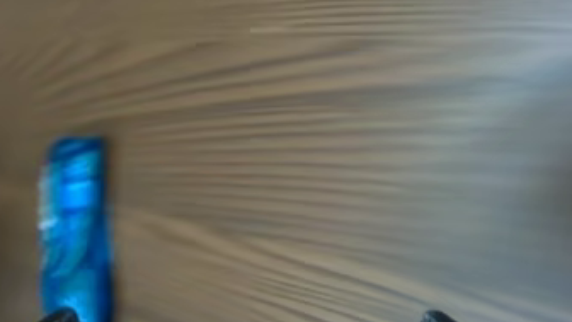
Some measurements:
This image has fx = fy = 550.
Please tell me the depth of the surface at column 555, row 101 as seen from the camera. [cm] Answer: 24.9 centimeters from the camera.
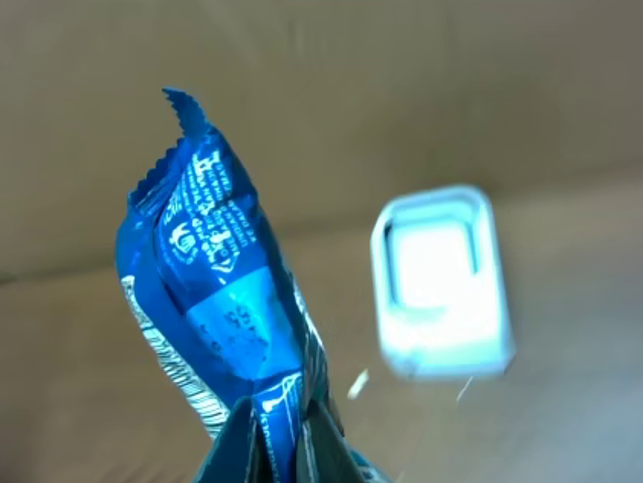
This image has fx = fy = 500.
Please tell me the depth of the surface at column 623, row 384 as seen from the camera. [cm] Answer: 36.8 centimeters from the camera.
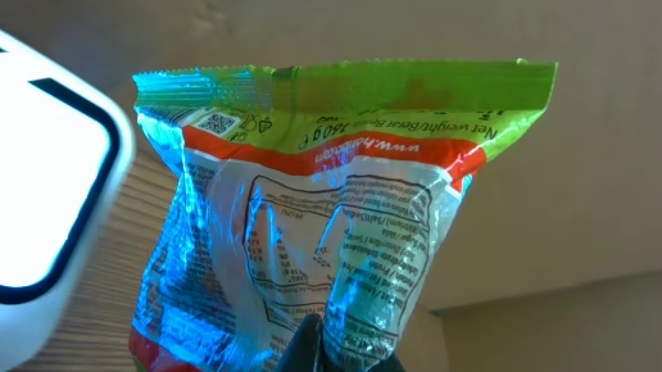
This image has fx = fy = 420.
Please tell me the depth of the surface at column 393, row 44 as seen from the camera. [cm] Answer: 25.0 centimeters from the camera.
